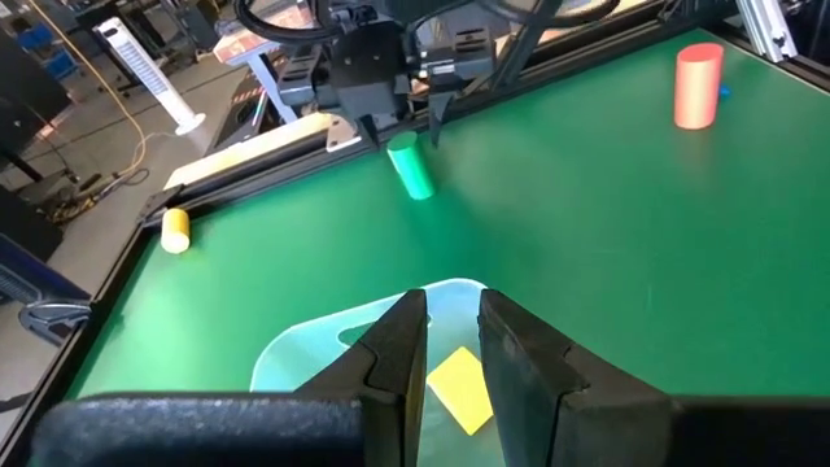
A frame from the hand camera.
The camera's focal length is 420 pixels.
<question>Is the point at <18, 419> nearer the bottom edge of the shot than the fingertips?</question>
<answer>yes</answer>
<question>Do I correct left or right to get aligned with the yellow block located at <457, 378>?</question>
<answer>right</answer>
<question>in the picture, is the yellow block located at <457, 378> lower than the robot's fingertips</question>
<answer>yes</answer>
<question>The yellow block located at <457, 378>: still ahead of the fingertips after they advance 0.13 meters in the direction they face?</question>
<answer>no</answer>
